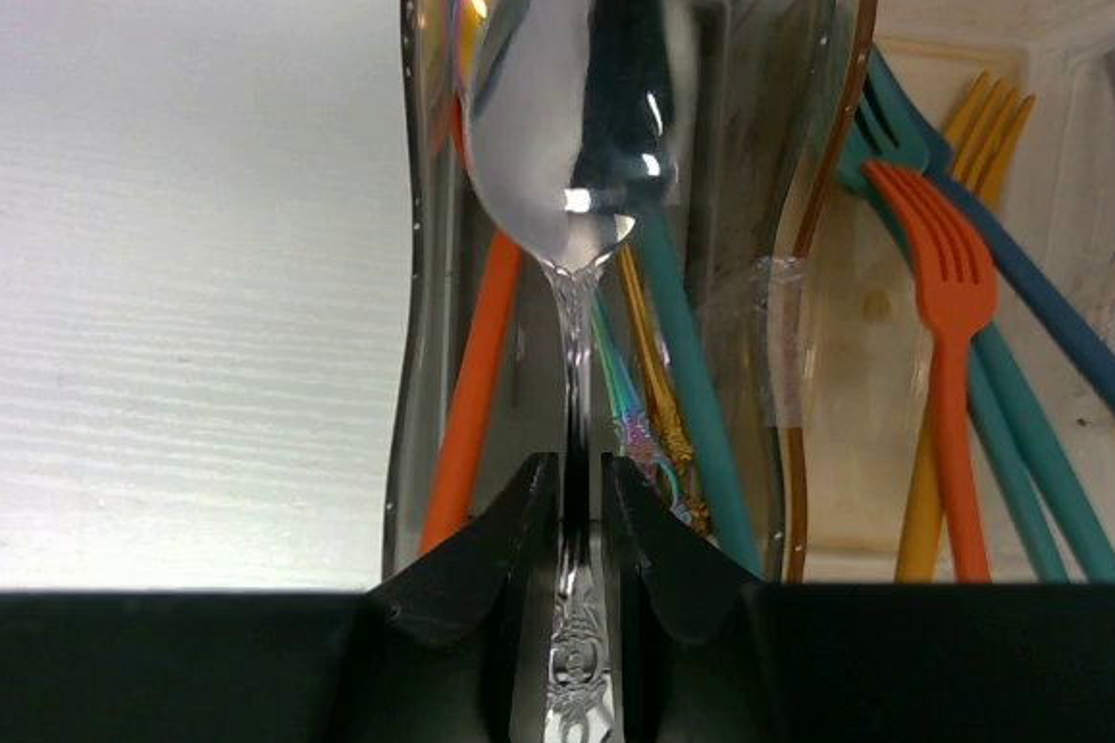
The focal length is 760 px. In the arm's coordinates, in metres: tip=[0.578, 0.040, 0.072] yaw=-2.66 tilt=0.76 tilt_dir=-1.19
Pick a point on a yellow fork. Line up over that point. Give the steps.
Yellow fork: at (988, 120)
Where the gripper would land: (577, 470)
Error right in the image ≈ 0.119 m
Error up in the image ≈ 0.080 m
Image right, in the arm's axes = (cos(yaw), sin(yaw)) = (cos(-2.66), sin(-2.66)) = (-0.886, -0.463)
Image up, in the arm's axes = (-sin(yaw), cos(yaw)) = (0.463, -0.886)
Move = error right × image right + error up × image up = 0.119 × (-0.886, -0.463) + 0.080 × (0.463, -0.886) = (-0.068, -0.126) m
Goal = tip + move = (0.578, 0.040) + (-0.068, -0.126) = (0.510, -0.086) m
Distance to move = √((-0.068)² + (-0.126)²) = 0.143 m
Already lined up (within 0.02 m)? 0.143 ≥ 0.02, so no
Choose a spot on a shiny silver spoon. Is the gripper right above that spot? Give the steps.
Shiny silver spoon: at (574, 120)
Where the gripper would land: (577, 470)
Error right in the image ≈ -0.002 m
Error up in the image ≈ 0.061 m
Image right, in the arm's axes = (cos(yaw), sin(yaw)) = (cos(-2.66), sin(-2.66)) = (-0.886, -0.463)
Image up, in the arm's axes = (-sin(yaw), cos(yaw)) = (0.463, -0.886)
Move = error right × image right + error up × image up = -0.002 × (-0.886, -0.463) + 0.061 × (0.463, -0.886) = (0.030, -0.053) m
Goal = tip + move = (0.578, 0.040) + (0.030, -0.053) = (0.608, -0.013) m
Distance to move = √(0.030² + (-0.053)²) = 0.061 m
Lined up (within 0.02 m)? 0.061 ≥ 0.02, so no
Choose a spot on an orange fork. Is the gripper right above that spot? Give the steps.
Orange fork: at (950, 291)
Where the gripper would land: (577, 470)
Error right in the image ≈ 0.084 m
Error up in the image ≈ 0.034 m
Image right, in the arm's axes = (cos(yaw), sin(yaw)) = (cos(-2.66), sin(-2.66)) = (-0.886, -0.463)
Image up, in the arm's axes = (-sin(yaw), cos(yaw)) = (0.463, -0.886)
Move = error right × image right + error up × image up = 0.084 × (-0.886, -0.463) + 0.034 × (0.463, -0.886) = (-0.059, -0.069) m
Goal = tip + move = (0.578, 0.040) + (-0.059, -0.069) = (0.519, -0.029) m
Distance to move = √((-0.059)² + (-0.069)²) = 0.091 m
Lined up (within 0.02 m)? 0.091 ≥ 0.02, so no
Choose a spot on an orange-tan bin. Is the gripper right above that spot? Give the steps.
Orange-tan bin: at (834, 389)
Where the gripper would land: (577, 470)
Error right in the image ≈ 0.079 m
Error up in the image ≈ 0.006 m
Image right, in the arm's axes = (cos(yaw), sin(yaw)) = (cos(-2.66), sin(-2.66)) = (-0.886, -0.463)
Image up, in the arm's axes = (-sin(yaw), cos(yaw)) = (0.463, -0.886)
Move = error right × image right + error up × image up = 0.079 × (-0.886, -0.463) + 0.006 × (0.463, -0.886) = (-0.067, -0.042) m
Goal = tip + move = (0.578, 0.040) + (-0.067, -0.042) = (0.511, -0.002) m
Distance to move = √((-0.067)² + (-0.042)²) = 0.079 m
Lined up (within 0.02 m)? 0.079 ≥ 0.02, so no
